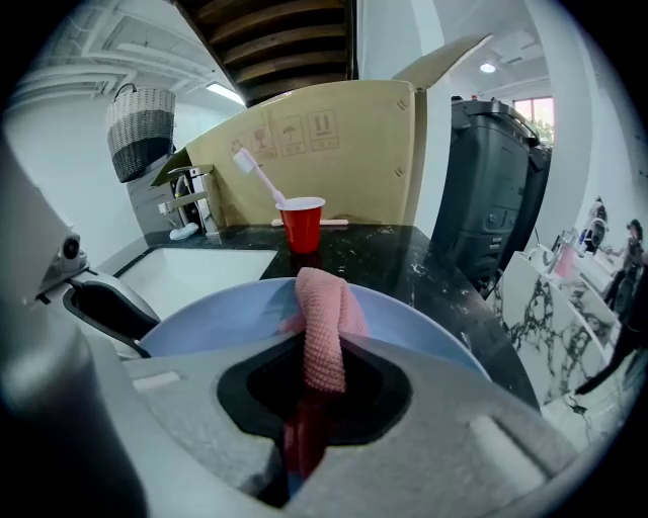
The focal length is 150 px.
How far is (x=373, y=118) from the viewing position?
204 mm

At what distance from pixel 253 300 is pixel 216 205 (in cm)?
33.4

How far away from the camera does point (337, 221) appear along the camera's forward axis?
0.344 meters

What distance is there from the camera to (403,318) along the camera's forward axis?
102 millimetres

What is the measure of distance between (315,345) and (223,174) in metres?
0.406

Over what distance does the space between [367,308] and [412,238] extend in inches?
8.92

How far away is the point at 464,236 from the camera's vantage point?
0.557 metres

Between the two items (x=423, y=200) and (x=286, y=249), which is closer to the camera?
(x=286, y=249)

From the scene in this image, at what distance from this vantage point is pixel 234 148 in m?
0.260

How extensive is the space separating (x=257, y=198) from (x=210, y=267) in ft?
0.619

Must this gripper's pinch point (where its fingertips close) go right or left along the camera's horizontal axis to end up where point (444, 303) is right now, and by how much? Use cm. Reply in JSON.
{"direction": "right", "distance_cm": 14.4}

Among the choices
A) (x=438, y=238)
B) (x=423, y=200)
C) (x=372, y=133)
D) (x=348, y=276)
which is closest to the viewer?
(x=348, y=276)

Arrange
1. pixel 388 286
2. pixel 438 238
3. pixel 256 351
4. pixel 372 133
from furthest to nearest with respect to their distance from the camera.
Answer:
1. pixel 438 238
2. pixel 372 133
3. pixel 388 286
4. pixel 256 351

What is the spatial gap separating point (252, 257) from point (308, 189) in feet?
0.583

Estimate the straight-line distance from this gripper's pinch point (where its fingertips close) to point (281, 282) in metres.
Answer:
0.047

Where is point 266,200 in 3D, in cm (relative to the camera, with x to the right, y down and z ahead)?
(-13.1, -13.0, 33.6)

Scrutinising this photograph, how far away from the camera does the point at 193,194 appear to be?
258 millimetres

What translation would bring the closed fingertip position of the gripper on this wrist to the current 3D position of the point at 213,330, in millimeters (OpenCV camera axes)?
(-88, 11, 2)

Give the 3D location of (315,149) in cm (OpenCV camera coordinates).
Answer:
(-1.3, -19.9, 25.1)

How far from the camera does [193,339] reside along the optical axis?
9.8 cm

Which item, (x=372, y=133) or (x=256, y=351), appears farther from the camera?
(x=372, y=133)

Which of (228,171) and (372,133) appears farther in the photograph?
(228,171)

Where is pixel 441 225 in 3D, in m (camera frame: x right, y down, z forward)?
(0.569, -0.148, 0.616)

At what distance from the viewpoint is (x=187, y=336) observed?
94 millimetres

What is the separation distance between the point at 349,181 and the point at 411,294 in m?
0.237

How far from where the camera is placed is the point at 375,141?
230 mm

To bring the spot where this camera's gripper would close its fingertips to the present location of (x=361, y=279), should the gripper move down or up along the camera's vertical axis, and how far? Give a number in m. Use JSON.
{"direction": "up", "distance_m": 0.024}
